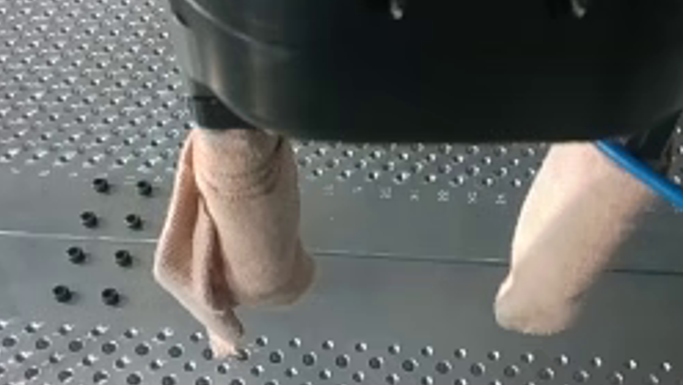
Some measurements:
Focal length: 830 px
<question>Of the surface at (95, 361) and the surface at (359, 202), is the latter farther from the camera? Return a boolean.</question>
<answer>True</answer>
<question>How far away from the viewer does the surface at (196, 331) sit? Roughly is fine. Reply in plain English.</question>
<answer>Looks like 20 in.</answer>
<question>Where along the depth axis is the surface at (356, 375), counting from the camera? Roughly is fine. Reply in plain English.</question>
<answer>Approximately 19 in.</answer>
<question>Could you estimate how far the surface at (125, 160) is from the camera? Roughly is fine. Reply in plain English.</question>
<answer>24 in from the camera.</answer>
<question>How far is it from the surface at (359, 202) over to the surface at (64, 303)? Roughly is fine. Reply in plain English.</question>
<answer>Best guess: 8 in.</answer>
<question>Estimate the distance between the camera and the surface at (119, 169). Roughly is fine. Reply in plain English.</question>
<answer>That's 23 in.</answer>
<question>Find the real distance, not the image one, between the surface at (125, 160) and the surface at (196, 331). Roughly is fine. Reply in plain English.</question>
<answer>Roughly 6 in.</answer>
